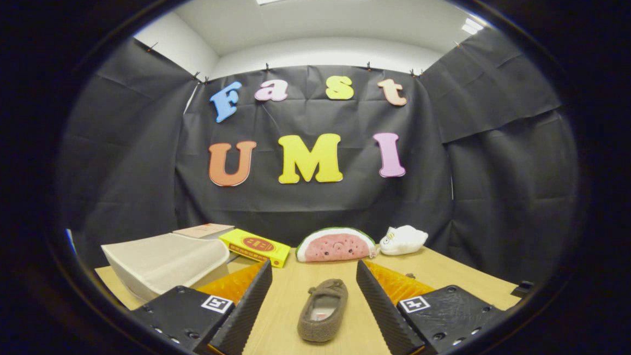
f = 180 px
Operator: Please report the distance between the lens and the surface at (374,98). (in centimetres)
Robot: The camera is 104.7 cm from the surface at (374,98).
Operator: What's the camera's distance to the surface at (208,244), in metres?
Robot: The depth is 0.334 m.
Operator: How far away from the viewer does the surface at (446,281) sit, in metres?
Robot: 0.290 m.
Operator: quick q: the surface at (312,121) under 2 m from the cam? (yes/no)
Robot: yes
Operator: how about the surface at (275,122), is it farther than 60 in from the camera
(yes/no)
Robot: no
